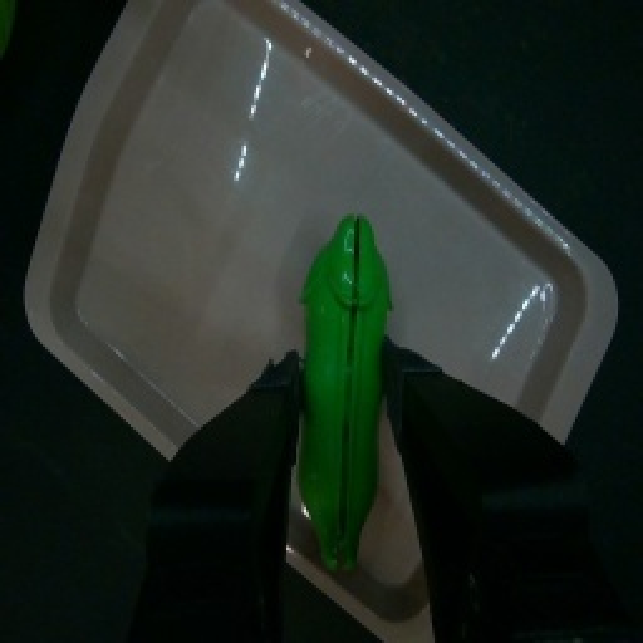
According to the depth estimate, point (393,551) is 0.176 metres from the camera.
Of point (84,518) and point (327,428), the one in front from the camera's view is point (327,428).
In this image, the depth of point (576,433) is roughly 0.166 metres.
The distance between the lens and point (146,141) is 0.178 metres.
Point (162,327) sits 0.180 metres from the camera.
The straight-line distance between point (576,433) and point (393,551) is 0.087 metres.
